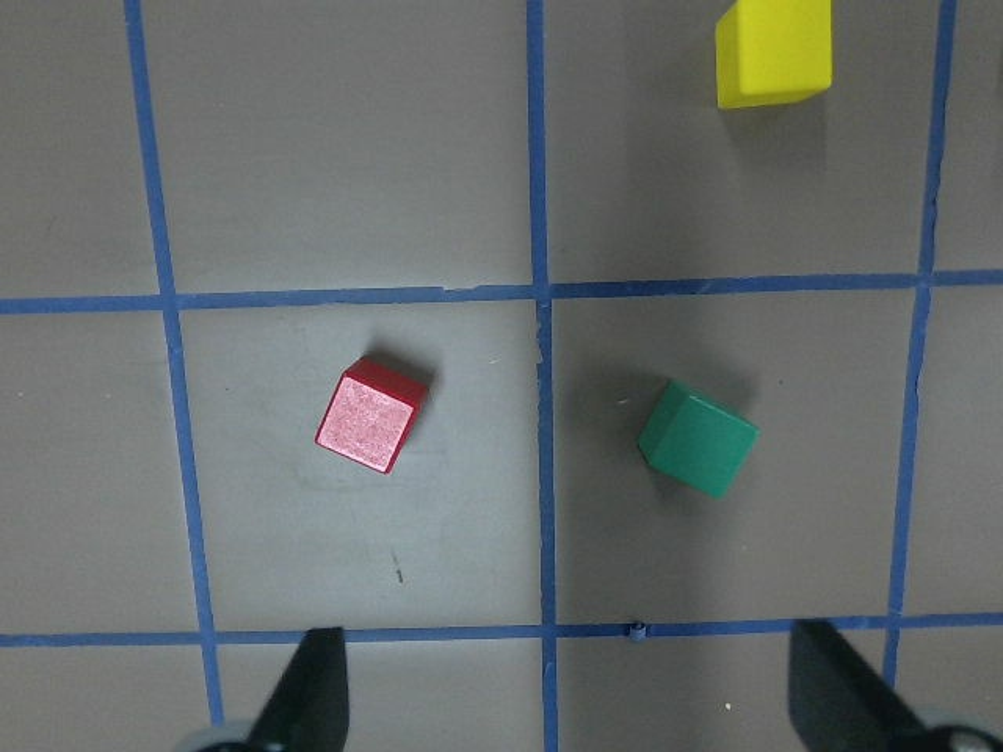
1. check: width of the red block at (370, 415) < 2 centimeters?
No.
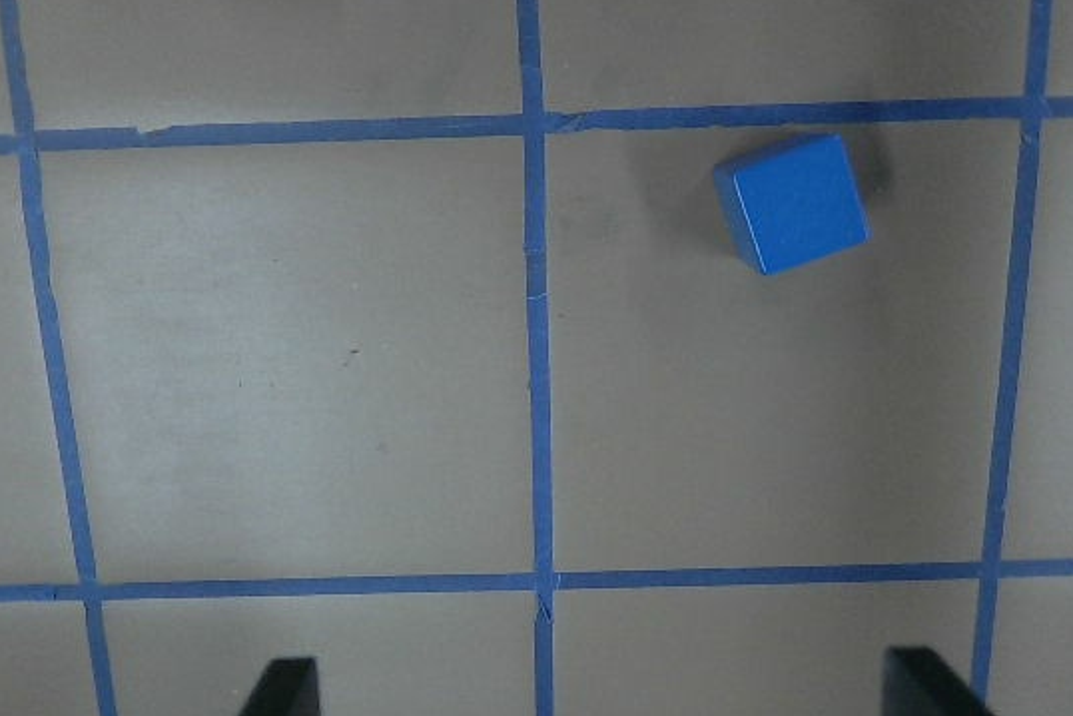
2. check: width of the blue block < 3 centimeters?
No.
